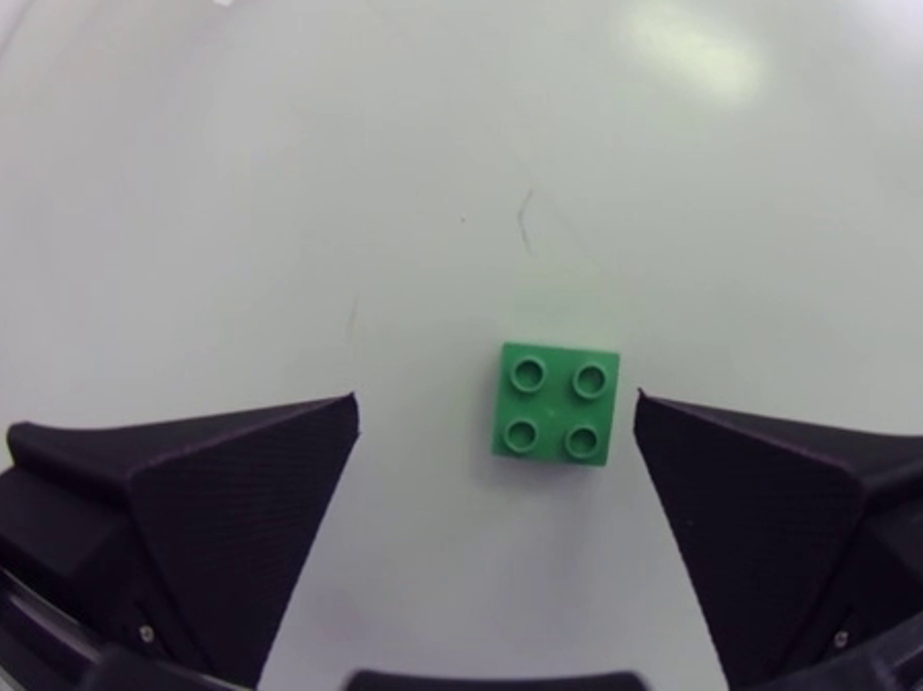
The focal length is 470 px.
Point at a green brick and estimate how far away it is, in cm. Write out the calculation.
Position in the image: (556, 397)
Edge pixels: (498, 398), (612, 410)
Size in pixels = sqrt((612 - 498)**2 + (410 - 398)**2) = 115 px
Physical size ~ 3.2 cm
Distance = focal length * physical size / size in pixels = 470 * 3.2 / 115 = 13.1 cm
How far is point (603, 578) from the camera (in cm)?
13.2
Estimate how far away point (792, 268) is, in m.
0.14
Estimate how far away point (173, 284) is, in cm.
15.9
